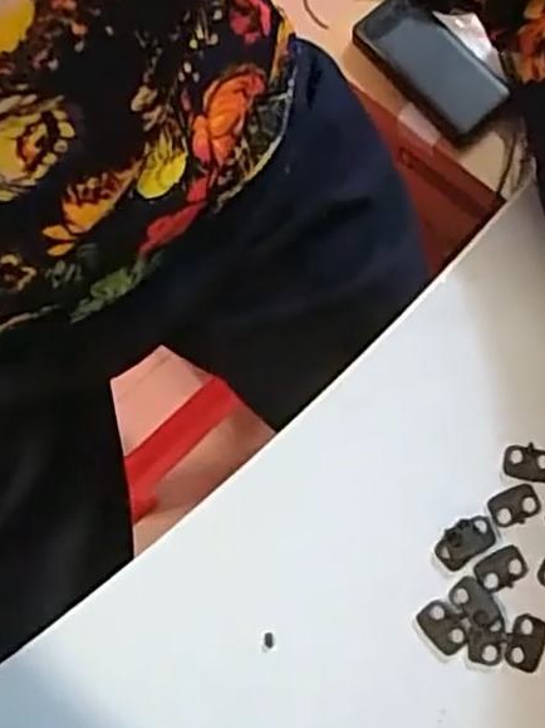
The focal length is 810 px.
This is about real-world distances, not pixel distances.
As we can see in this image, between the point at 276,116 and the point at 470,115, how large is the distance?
1.179 ft

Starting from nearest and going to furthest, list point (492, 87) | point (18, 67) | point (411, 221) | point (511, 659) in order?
point (18, 67)
point (511, 659)
point (411, 221)
point (492, 87)

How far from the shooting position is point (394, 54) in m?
0.752

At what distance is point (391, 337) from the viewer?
320 millimetres

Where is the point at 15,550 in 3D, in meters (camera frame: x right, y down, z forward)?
(-0.148, 0.106, 0.494)

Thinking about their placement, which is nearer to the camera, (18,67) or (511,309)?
(18,67)

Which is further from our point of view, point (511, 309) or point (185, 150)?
point (185, 150)

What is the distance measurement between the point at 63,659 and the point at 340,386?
0.141 m

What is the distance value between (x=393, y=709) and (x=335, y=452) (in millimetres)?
92

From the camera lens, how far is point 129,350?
45.6 centimetres

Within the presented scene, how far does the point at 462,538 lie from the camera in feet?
0.991

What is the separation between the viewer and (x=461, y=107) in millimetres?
734

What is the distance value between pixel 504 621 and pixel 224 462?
742 millimetres

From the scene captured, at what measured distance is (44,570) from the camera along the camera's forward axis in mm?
501

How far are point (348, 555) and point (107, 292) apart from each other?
0.206 m

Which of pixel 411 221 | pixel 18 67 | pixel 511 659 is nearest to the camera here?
pixel 18 67

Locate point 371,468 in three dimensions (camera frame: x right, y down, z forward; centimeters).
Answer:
(3.8, 3.9, 31.4)

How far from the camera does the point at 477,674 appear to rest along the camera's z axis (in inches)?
11.85

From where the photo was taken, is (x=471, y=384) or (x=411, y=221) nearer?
(x=471, y=384)

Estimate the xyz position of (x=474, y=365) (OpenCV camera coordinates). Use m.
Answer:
(0.079, 0.000, 0.317)

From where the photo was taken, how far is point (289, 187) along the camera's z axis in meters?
0.441

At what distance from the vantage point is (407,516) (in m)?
0.310

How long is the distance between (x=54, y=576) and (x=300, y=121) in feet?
0.995
